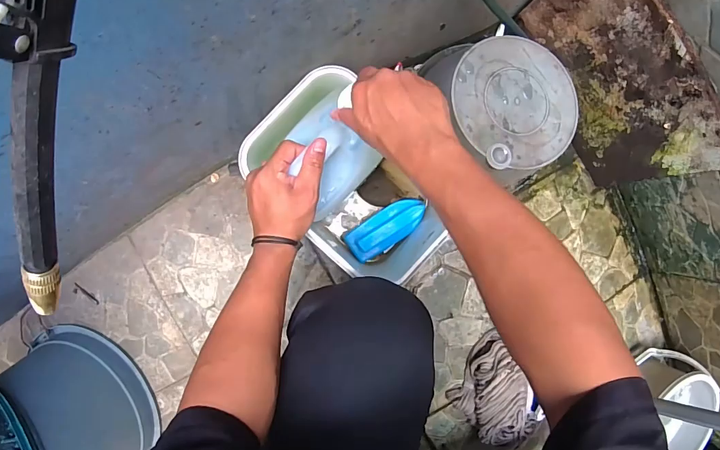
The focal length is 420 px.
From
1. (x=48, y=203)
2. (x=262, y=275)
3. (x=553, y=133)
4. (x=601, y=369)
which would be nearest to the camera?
(x=48, y=203)

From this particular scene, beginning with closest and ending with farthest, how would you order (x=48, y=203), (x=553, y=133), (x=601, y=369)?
(x=48, y=203)
(x=601, y=369)
(x=553, y=133)

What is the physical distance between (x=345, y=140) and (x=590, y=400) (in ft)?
1.153

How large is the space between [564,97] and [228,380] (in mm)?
563

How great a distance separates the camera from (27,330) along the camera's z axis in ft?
2.315

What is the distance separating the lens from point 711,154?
0.447 m

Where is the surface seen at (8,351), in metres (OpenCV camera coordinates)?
(-0.820, 0.274, 0.697)

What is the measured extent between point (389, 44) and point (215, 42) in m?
0.297

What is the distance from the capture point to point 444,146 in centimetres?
33.1

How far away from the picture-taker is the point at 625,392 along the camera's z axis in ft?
0.703

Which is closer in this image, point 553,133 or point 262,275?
point 262,275

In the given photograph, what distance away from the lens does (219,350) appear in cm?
35.4

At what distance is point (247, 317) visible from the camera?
1.233 feet

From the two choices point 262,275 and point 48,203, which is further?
point 262,275

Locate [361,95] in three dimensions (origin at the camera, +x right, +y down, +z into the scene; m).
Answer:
(0.002, -0.116, 0.367)

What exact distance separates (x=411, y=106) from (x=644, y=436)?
0.304 metres

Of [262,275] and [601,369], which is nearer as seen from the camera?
[601,369]

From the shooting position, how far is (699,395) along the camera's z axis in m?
0.642

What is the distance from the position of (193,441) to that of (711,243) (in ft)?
2.631

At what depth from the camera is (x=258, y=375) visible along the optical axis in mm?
350

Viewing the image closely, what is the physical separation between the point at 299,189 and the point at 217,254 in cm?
37.9

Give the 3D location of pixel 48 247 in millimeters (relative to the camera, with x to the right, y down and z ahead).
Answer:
(-134, 7, 146)

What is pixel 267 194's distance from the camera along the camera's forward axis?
41.7 centimetres
